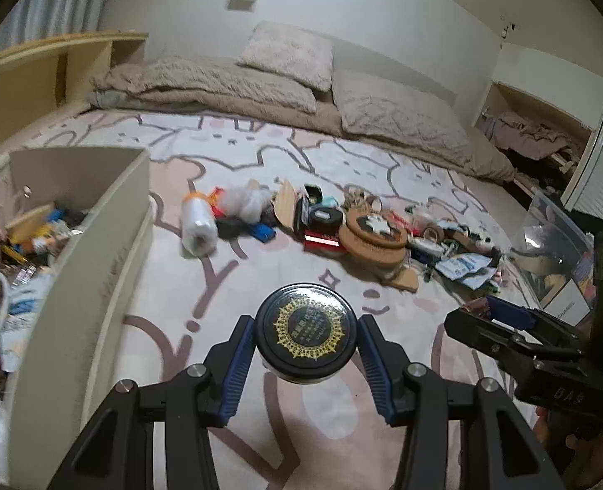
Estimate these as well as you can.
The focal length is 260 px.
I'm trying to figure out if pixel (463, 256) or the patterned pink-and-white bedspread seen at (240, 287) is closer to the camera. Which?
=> the patterned pink-and-white bedspread seen at (240, 287)
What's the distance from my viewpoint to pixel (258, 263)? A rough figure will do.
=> 0.30 meters
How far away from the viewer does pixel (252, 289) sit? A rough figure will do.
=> 0.27 meters
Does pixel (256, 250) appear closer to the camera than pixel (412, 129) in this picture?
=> yes
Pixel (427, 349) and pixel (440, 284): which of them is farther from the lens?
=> pixel (440, 284)
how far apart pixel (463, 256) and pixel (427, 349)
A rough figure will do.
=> 0.22 meters
